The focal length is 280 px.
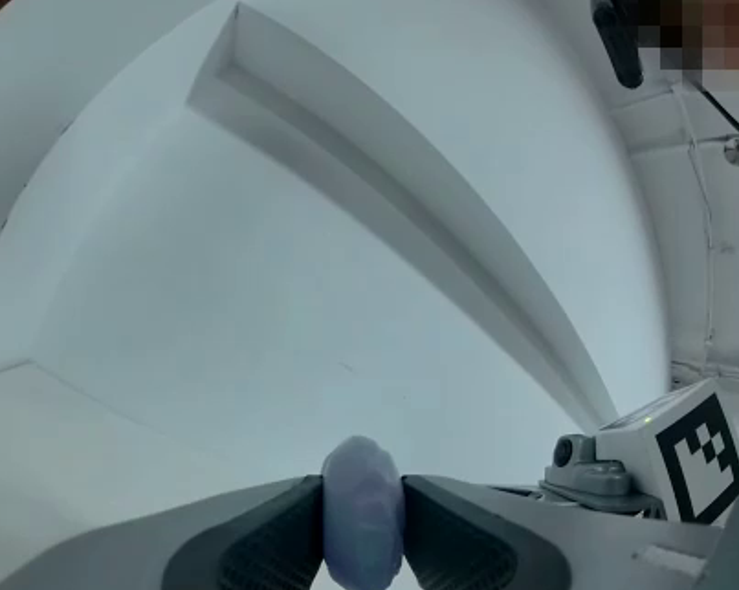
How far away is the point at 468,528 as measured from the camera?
0.059m

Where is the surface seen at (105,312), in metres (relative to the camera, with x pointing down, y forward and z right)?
(0.011, 0.362, -0.450)

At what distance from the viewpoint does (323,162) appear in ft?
1.903

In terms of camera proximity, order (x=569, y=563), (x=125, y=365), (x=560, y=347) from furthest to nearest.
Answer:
(x=560, y=347), (x=125, y=365), (x=569, y=563)

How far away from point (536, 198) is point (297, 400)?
0.768 meters

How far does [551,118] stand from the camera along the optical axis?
2.495 ft

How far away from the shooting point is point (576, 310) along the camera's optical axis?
779 mm

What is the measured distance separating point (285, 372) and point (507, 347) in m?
0.697

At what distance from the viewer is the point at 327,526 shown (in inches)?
3.08

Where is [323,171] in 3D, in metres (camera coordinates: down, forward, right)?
(-0.267, 0.580, -0.095)

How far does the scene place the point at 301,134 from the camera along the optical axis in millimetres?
560

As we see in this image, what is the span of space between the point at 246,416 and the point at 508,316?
80.6 centimetres

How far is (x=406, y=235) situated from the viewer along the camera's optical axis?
0.670 metres

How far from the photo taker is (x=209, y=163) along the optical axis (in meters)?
0.470

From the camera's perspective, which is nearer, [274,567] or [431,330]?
[274,567]

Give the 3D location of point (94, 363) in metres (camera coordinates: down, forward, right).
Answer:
(0.098, 0.341, -0.474)

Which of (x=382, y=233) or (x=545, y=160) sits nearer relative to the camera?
(x=382, y=233)

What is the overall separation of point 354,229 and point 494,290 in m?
0.477

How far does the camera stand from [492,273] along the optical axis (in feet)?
2.598

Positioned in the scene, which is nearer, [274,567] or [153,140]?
[274,567]

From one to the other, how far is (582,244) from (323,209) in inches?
32.43

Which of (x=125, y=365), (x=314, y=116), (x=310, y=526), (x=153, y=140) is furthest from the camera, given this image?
(x=314, y=116)

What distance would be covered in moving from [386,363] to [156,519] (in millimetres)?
590
